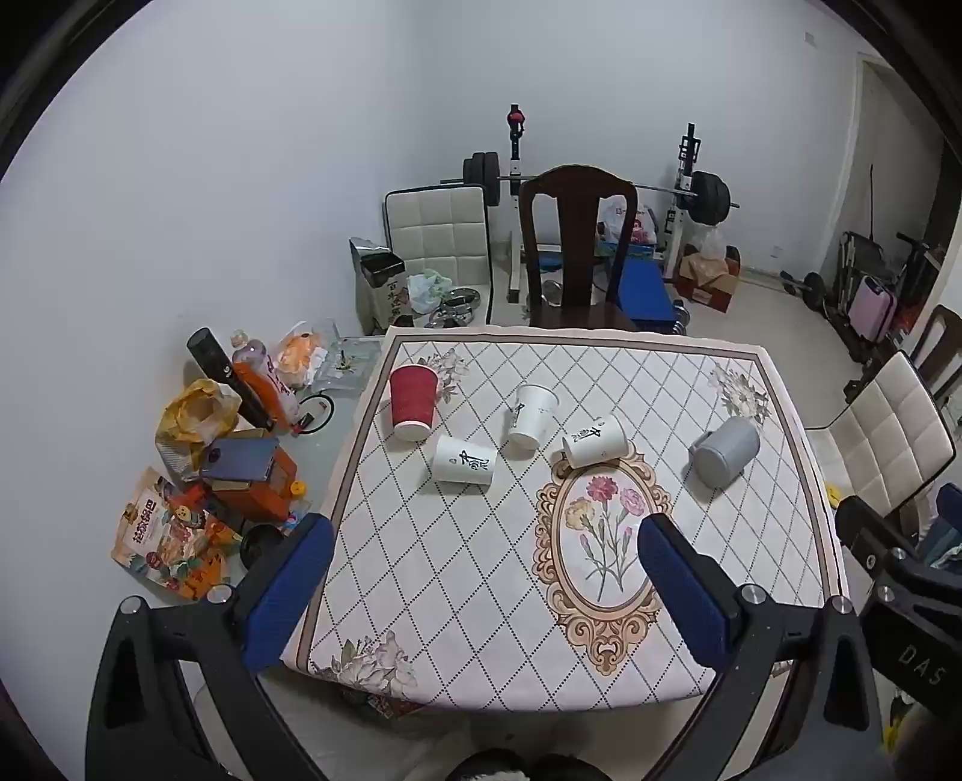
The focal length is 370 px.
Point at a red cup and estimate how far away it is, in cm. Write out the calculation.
Location: (412, 381)
Edges: (413, 364), (413, 441)
Apparent span = 441 − 364 = 77 px
Physical span ≈ 12.8 cm
Depth = focal length × physical span / apparent span = 370 × 12.8 / 77 = 61.5 cm
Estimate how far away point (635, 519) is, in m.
0.497
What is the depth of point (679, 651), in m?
0.363
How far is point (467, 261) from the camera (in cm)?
137.3
